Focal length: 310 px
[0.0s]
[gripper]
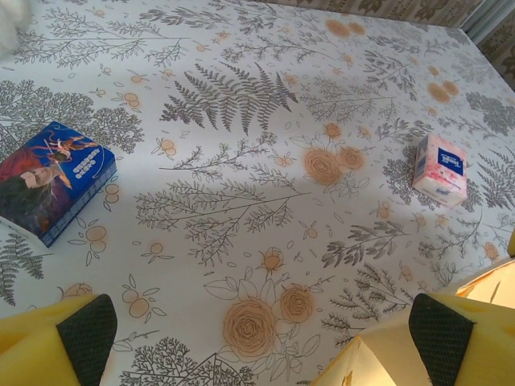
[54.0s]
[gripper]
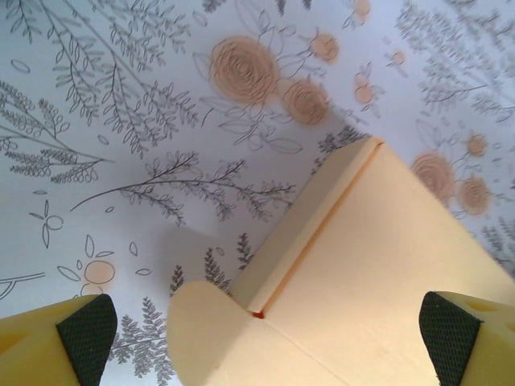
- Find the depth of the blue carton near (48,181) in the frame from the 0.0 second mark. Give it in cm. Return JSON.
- {"result_cm": 19.9}
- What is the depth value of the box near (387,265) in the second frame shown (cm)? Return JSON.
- {"result_cm": 15.3}
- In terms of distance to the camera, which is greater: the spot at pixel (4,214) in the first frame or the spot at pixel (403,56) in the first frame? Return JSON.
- {"result": "spot at pixel (403,56) in the first frame"}
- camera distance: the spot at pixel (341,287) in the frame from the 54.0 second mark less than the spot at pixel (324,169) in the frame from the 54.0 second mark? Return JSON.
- {"result": true}
